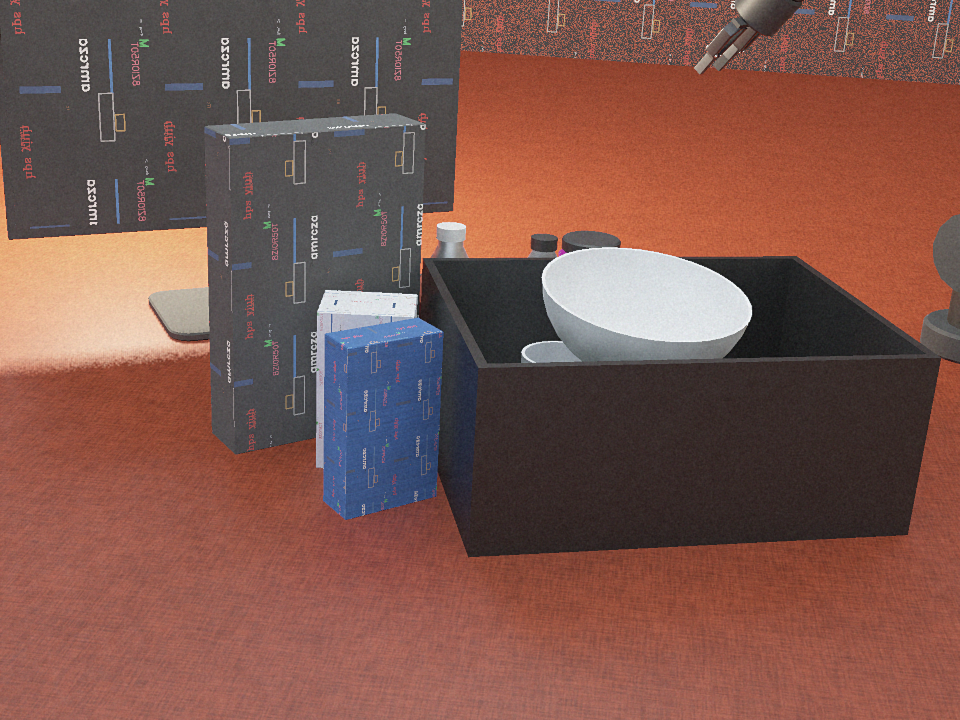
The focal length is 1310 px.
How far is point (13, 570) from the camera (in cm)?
103.4
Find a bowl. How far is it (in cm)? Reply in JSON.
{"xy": [642, 306], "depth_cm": 129.7}
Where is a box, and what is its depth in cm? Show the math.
Pixel: (381, 416)
Edge pixels: (382, 510), (383, 324)
Size in pixels = sqrt((383 - 382)^2 + (510 - 324)^2) = 186 px
Real size: about 16.7 cm
Distance = focal length * real size / size in pixels = 1310 * 16.7 / 186 = 117.6 cm
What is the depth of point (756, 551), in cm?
112.5
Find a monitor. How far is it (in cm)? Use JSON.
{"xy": [184, 70], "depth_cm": 149.7}
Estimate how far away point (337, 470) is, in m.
1.136
